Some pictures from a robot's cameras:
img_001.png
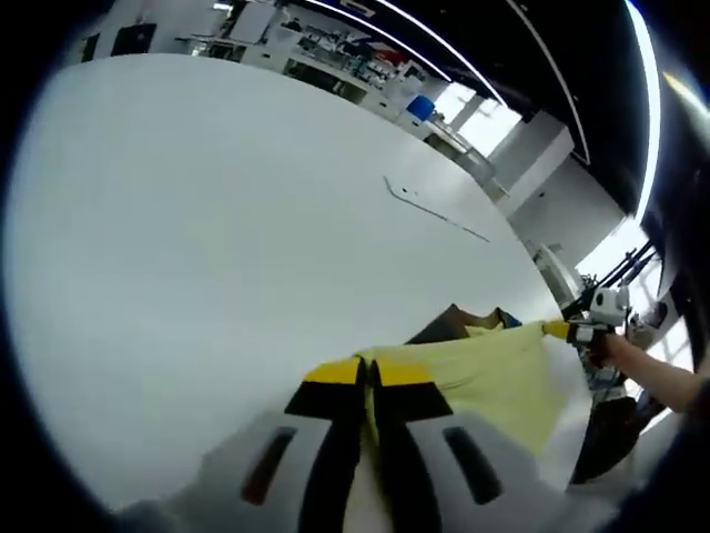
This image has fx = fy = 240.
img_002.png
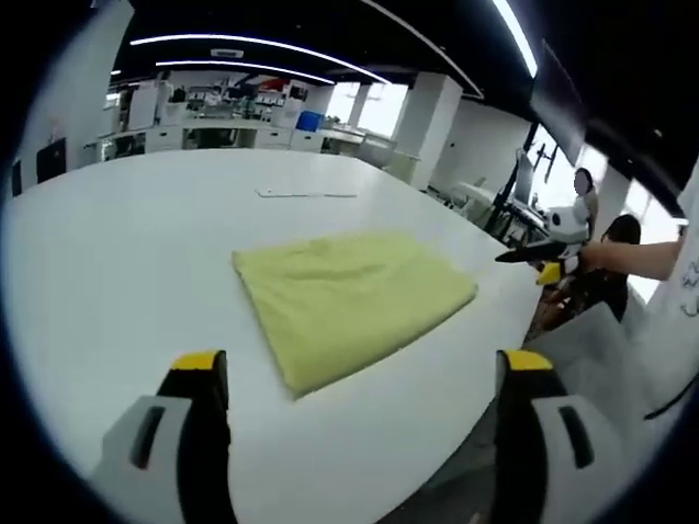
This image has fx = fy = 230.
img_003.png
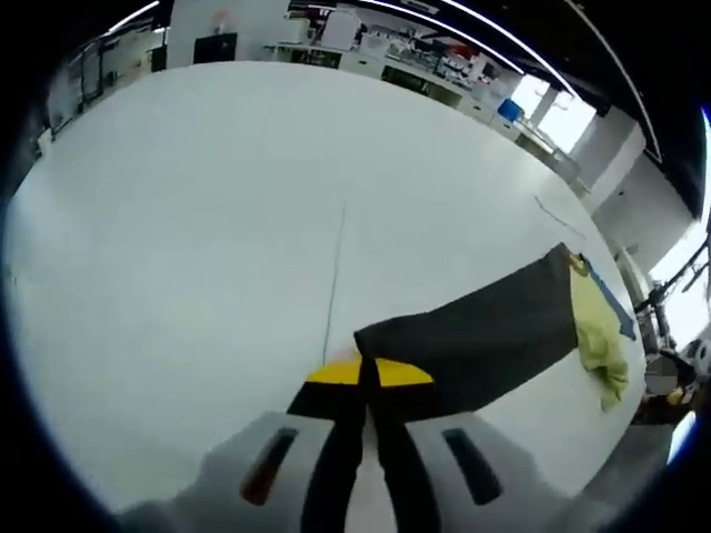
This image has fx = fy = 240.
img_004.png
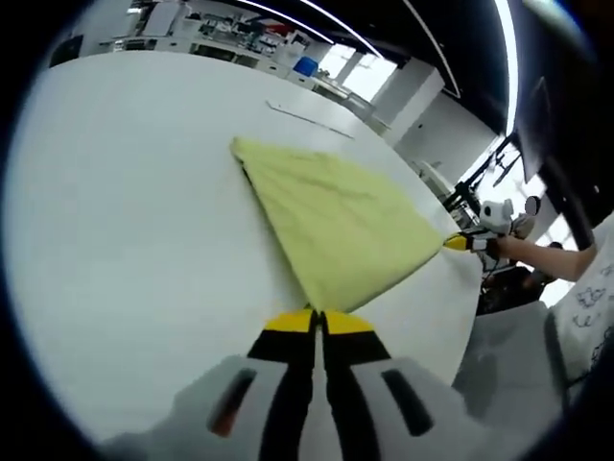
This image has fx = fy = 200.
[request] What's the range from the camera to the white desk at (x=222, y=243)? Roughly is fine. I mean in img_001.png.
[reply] 14cm.
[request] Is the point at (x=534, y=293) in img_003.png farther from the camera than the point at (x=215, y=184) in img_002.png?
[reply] No.
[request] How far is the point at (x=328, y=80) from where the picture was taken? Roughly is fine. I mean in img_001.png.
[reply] 227cm.
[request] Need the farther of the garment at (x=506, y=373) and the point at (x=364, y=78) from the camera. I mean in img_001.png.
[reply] The point at (x=364, y=78).
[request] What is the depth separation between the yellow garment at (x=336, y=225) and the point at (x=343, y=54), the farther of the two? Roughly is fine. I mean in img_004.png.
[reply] 468cm.
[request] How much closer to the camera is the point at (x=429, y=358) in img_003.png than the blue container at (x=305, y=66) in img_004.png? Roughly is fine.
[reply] 184cm.
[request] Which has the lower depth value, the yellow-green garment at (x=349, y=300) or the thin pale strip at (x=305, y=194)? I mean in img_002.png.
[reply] The yellow-green garment.
